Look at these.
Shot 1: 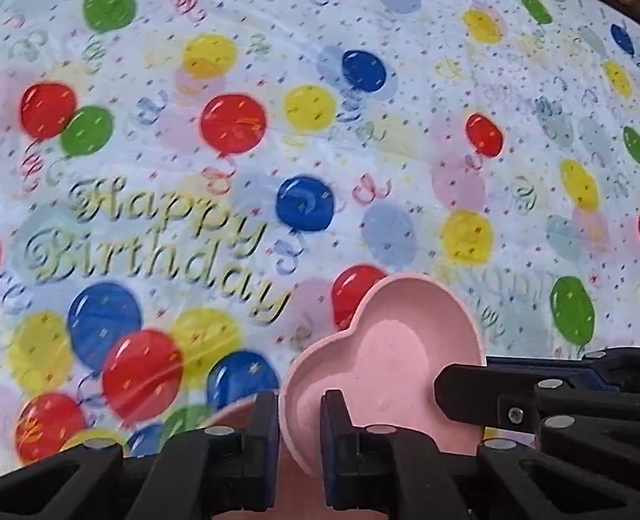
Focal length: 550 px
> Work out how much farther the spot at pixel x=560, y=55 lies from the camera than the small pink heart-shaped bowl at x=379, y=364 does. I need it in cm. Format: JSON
{"answer_cm": 30.5}
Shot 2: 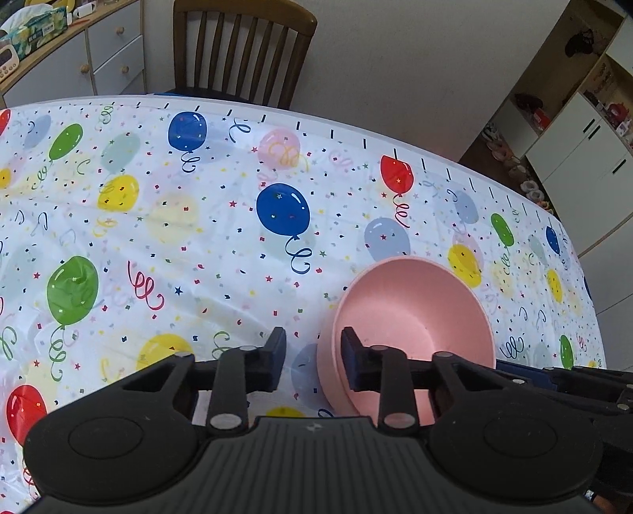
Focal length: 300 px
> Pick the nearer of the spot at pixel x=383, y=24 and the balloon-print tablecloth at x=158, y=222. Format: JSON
{"answer": "balloon-print tablecloth at x=158, y=222"}
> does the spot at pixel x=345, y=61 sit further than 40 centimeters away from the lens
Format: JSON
{"answer": true}
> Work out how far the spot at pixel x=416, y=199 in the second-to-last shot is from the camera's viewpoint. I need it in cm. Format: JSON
{"answer_cm": 36.7}
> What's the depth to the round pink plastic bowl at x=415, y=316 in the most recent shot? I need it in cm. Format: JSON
{"answer_cm": 20.6}
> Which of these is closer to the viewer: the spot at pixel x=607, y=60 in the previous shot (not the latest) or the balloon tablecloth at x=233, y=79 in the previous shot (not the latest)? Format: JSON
{"answer": "balloon tablecloth at x=233, y=79 in the previous shot (not the latest)"}
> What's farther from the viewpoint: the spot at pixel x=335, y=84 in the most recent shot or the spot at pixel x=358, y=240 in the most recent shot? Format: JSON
{"answer": "spot at pixel x=335, y=84 in the most recent shot"}
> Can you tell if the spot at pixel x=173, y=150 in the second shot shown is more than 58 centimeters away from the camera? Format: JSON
{"answer": false}
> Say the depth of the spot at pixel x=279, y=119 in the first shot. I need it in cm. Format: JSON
{"answer_cm": 36.2}
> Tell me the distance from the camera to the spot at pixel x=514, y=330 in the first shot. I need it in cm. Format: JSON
{"answer_cm": 34.9}
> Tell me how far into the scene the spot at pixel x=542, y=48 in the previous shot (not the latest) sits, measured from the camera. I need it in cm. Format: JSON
{"answer_cm": 49.3}
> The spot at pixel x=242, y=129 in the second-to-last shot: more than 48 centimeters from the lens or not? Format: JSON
{"answer": false}
